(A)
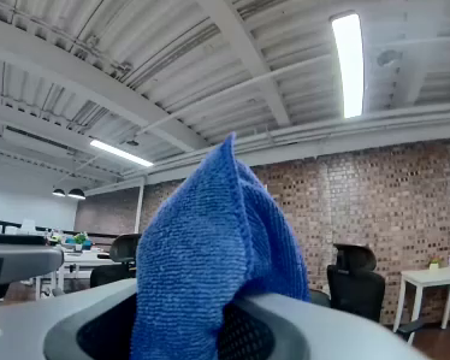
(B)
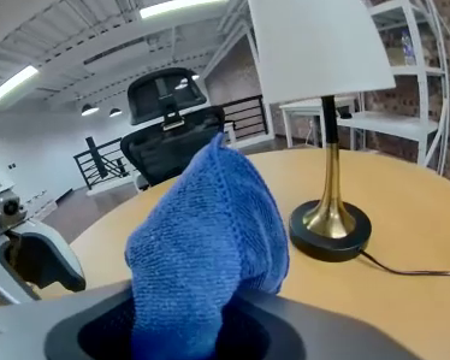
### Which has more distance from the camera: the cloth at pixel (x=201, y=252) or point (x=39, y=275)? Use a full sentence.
Depth comparison of point (x=39, y=275) and the cloth at pixel (x=201, y=252): the farther is point (x=39, y=275).

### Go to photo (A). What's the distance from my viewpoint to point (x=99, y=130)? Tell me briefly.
The depth of point (x=99, y=130) is 9.4 ft.

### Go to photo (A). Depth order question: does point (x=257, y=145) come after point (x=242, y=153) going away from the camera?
No

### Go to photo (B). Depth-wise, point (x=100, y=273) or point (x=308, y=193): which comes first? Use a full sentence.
Of point (x=100, y=273) and point (x=308, y=193), the camera is closer to point (x=100, y=273).

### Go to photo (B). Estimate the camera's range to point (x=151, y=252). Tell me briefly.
Along the camera's viewing axis, point (x=151, y=252) is 0.2 ft out.

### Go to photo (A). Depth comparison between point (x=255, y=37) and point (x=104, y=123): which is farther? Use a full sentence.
Looking at point (x=255, y=37) and point (x=104, y=123), the one further back is point (x=104, y=123).

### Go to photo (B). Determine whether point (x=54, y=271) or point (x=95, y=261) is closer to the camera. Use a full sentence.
The nearer to the camera, of point (x=54, y=271) and point (x=95, y=261), is point (x=54, y=271).

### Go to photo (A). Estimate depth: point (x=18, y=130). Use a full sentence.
From the look of it, point (x=18, y=130) is 6.6 ft from the camera.

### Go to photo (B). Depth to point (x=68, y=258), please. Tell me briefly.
The depth of point (x=68, y=258) is 0.5 ft.

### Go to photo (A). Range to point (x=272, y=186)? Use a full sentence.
From where the picture was taken, point (x=272, y=186) is about 9.3 ft away.

